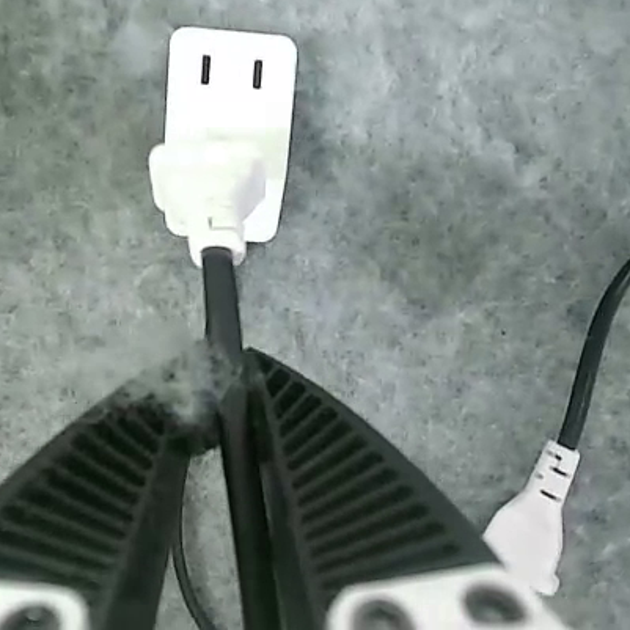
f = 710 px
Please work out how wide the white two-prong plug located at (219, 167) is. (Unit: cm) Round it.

Around 3 cm

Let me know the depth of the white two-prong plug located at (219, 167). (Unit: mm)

Around 161 mm

